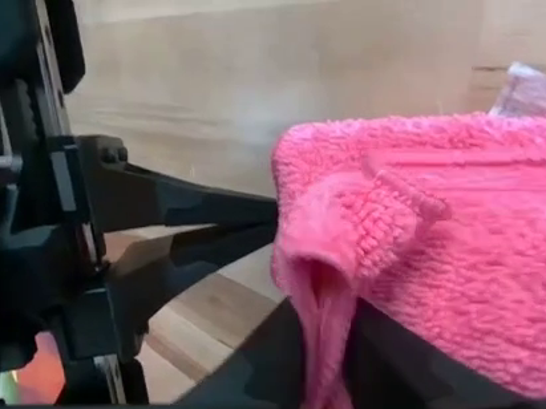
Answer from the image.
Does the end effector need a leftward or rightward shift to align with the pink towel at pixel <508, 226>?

right

